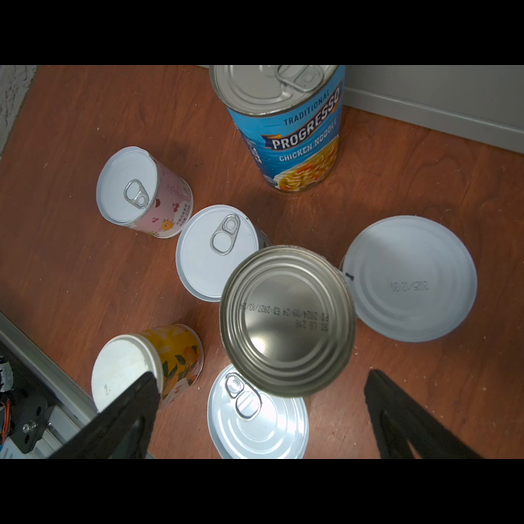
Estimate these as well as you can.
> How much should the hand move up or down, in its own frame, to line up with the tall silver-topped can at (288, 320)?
up 0.4 inches
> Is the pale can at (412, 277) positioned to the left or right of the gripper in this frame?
right
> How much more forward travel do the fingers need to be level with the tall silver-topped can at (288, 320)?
1.0 inches
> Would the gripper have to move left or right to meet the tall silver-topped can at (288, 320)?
right
